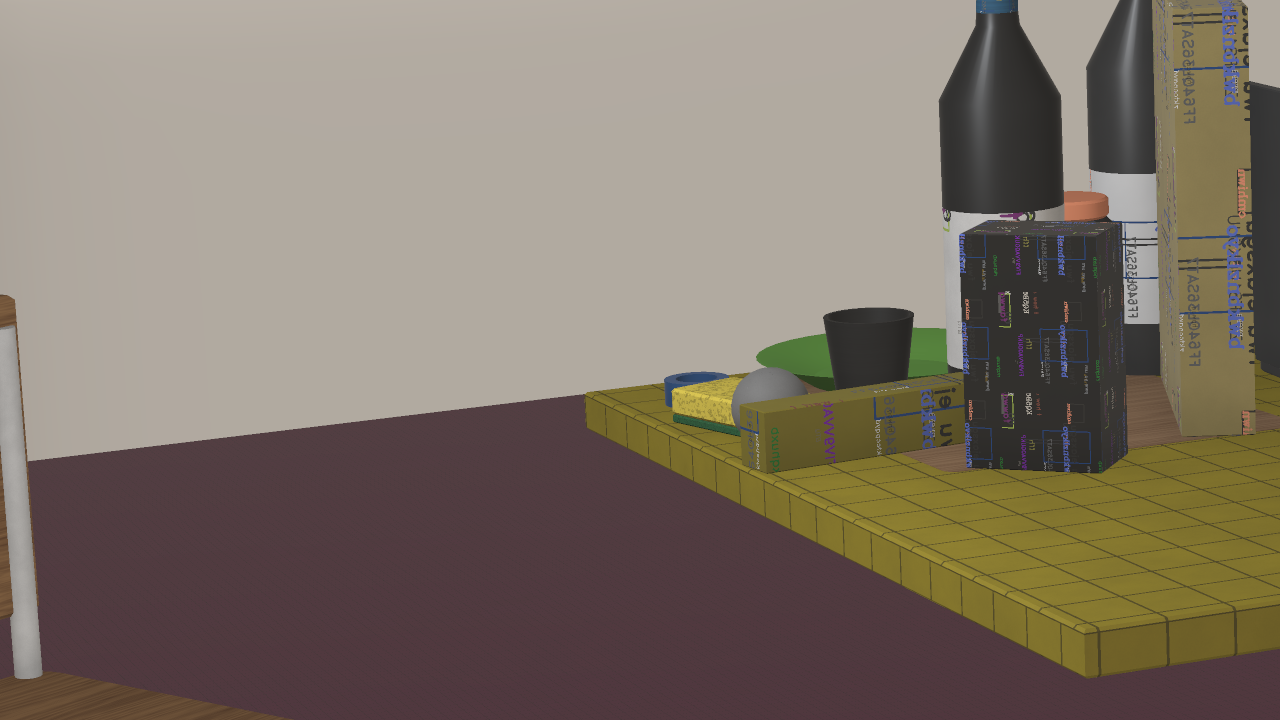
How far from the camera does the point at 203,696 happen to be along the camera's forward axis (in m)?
5.573

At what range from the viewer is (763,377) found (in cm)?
274.8

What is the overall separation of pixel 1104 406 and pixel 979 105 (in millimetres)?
259

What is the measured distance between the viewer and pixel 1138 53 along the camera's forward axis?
9.572 feet

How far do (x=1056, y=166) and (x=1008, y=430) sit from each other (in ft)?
0.766

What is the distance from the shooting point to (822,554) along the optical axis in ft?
20.467

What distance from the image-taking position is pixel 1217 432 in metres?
2.730

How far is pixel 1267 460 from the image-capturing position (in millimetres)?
2648

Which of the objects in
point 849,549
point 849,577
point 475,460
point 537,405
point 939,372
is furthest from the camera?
point 537,405

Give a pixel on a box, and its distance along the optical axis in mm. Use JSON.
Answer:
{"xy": [1204, 214], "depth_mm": 2701}

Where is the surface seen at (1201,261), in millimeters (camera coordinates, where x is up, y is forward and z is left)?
(69, 2708, -392)

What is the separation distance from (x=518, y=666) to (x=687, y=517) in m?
0.944

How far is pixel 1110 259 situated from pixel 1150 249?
0.313 metres

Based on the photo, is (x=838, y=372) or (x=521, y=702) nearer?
(x=838, y=372)

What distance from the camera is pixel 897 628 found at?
18.901 ft

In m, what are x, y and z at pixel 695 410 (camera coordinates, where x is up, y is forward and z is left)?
(-0.037, 2.845, -0.041)

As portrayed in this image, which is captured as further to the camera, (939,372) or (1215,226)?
(939,372)

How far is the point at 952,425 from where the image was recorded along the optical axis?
2741 millimetres
